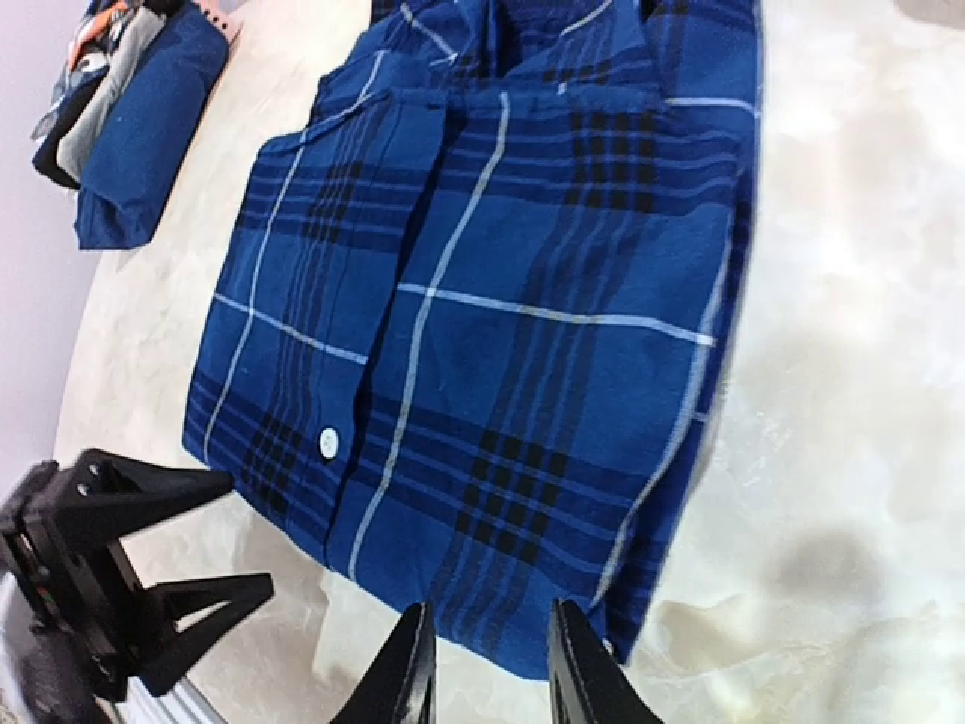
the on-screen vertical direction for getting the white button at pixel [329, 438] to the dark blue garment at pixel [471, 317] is up
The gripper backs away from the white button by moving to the right.
